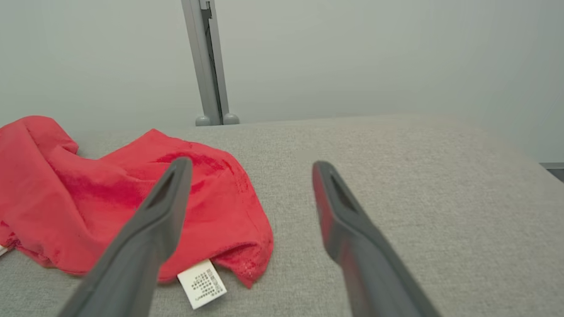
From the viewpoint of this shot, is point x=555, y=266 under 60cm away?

yes

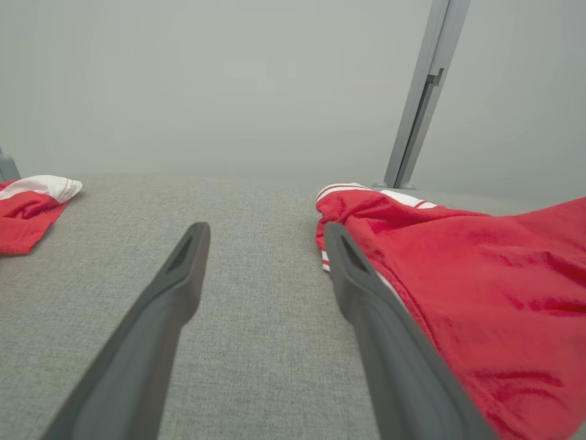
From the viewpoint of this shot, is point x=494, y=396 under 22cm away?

yes

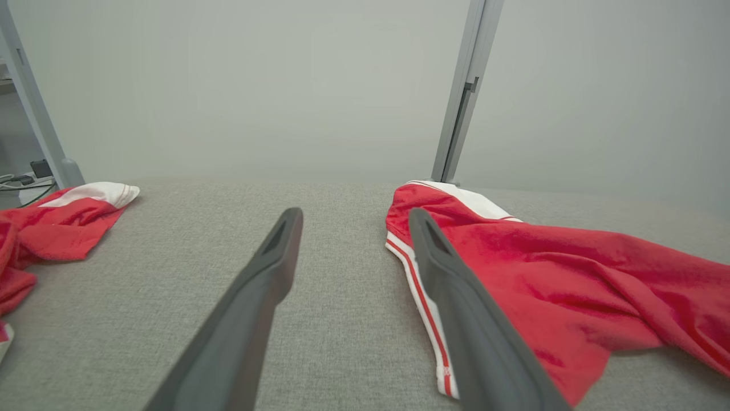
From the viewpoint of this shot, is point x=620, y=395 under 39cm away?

yes

